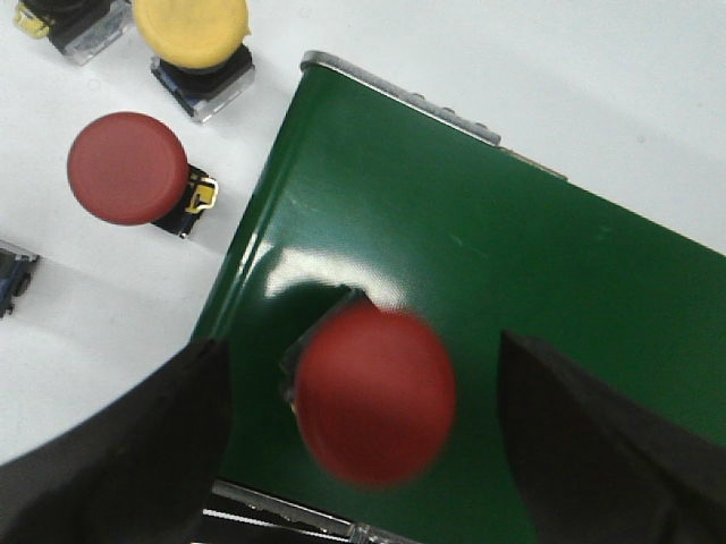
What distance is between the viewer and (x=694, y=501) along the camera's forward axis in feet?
0.208

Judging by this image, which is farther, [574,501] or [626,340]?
[626,340]

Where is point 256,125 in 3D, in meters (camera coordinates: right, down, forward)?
(-0.051, -0.058, 0.267)

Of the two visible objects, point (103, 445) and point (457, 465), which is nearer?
point (103, 445)

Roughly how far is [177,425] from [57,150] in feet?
0.679

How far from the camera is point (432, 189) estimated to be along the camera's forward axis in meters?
0.211

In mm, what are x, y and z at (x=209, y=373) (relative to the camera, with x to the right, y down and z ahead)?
(-29, 24, 106)

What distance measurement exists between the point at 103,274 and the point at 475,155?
0.172 m

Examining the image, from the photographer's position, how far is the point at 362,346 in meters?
0.126

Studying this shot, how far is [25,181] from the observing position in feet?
0.817

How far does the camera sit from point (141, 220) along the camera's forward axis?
0.614 ft

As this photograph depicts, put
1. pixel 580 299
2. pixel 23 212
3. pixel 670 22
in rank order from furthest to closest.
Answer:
pixel 670 22 > pixel 23 212 > pixel 580 299

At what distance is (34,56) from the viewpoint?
0.251 metres

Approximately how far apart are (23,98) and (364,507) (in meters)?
0.226

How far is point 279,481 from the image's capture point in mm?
197

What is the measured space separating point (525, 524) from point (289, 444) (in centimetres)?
9.7

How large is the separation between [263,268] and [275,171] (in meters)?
0.035

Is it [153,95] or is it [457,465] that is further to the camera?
[153,95]

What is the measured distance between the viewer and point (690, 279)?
0.231 meters

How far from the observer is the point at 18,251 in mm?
236

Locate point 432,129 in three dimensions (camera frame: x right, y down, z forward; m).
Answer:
(0.026, -0.045, 0.211)

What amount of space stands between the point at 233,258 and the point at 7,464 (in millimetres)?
134

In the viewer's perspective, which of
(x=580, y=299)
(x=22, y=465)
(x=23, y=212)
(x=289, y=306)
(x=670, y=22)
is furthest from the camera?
(x=670, y=22)
